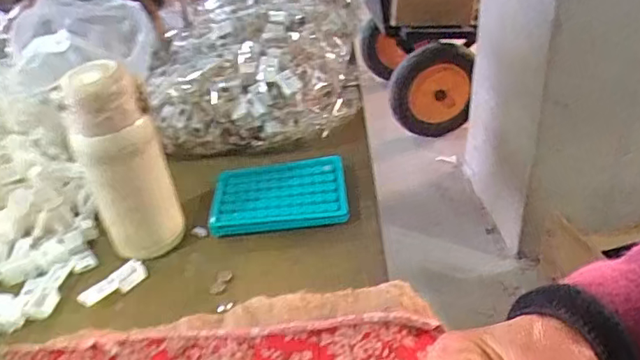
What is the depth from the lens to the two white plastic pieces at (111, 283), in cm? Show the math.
Opposite edges: (82, 305), (144, 264)
Physical size parallel to the image plane ≈ 6.4 cm
Apparent size = sqrt((144 - 82)^2 + (305 - 264)^2) = 74 px
Focal length ≈ 530 px
Depth = focal length * physical size / apparent size = 530 * 6.4 / 74 = 45.8 cm
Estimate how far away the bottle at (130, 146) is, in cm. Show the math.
Opposite edges: (85, 62), (159, 257)
Physical size parallel to the image plane ≈ 18.5 cm
Apparent size = sqrt((159 - 85)^2 + (257 - 62)^2) = 209 px
Depth = focal length * physical size / apparent size = 530 * 18.5 / 209 = 46.9 cm
